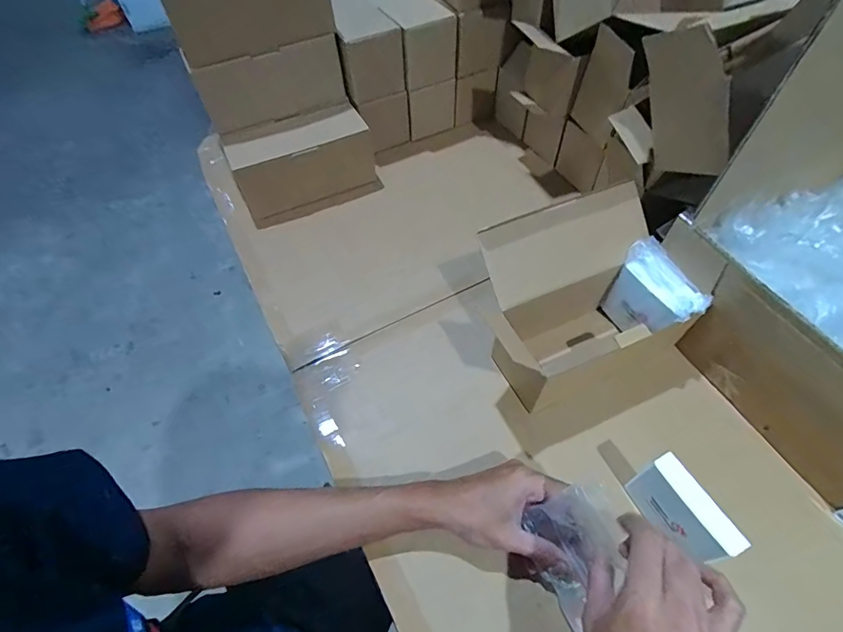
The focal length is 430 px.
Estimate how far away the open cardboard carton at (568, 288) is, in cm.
50.2
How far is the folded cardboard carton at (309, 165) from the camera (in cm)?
70.0
